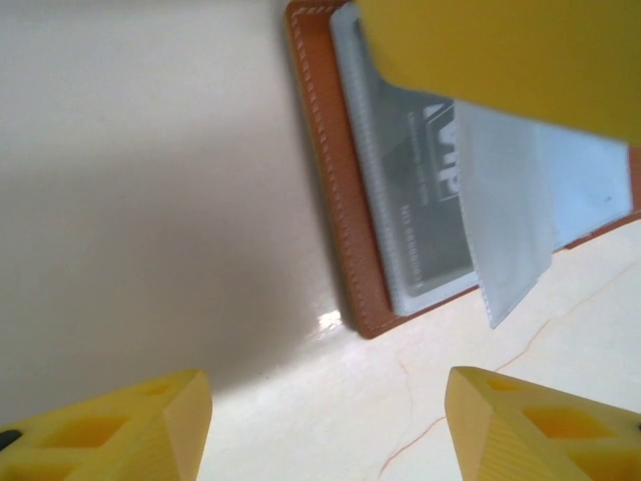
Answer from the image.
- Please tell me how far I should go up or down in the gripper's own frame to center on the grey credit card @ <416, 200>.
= up 2.8 cm
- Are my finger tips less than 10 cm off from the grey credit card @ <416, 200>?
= yep
